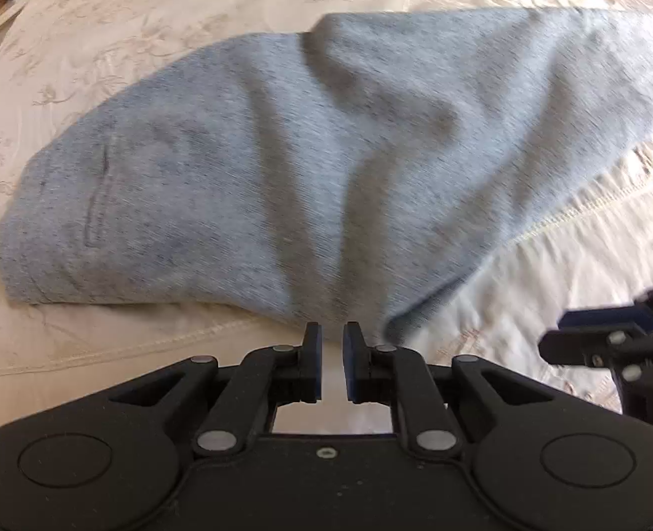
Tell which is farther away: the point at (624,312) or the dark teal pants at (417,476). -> no dark teal pants in view
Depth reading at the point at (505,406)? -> 0.066 m
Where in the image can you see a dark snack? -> no dark snack in view
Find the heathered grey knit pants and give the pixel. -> (274,158)
